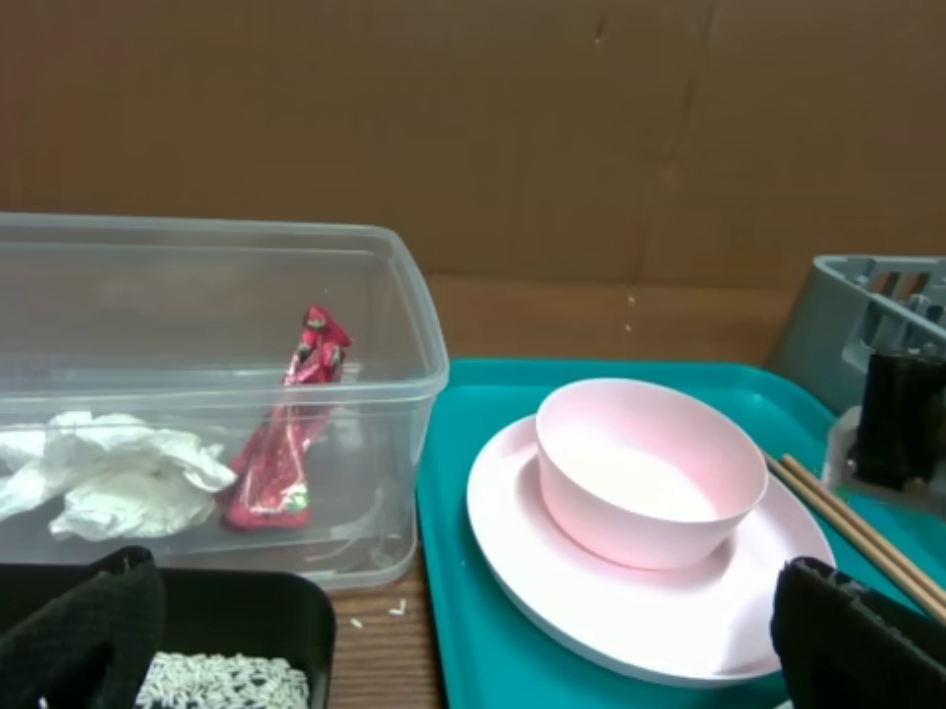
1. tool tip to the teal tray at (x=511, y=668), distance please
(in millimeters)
roughly 199 mm
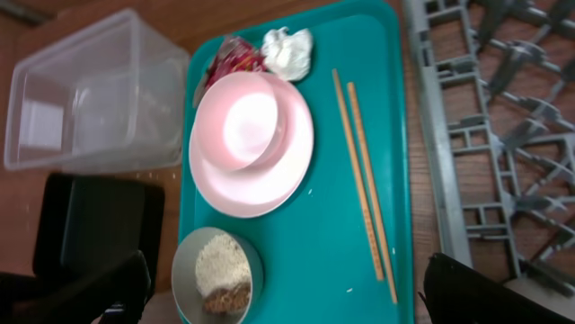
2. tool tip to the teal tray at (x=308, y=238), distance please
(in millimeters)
roughly 256 mm
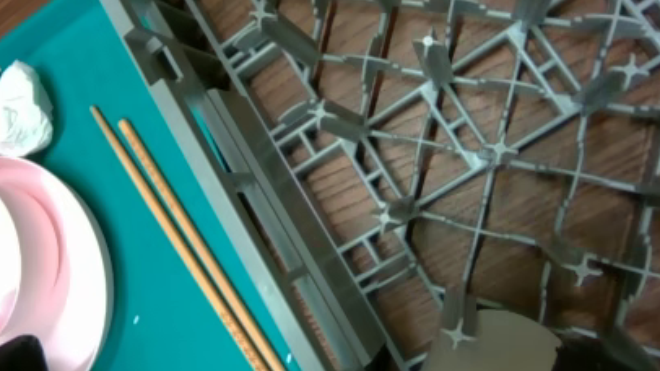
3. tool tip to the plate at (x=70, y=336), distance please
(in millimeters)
roughly 323 mm
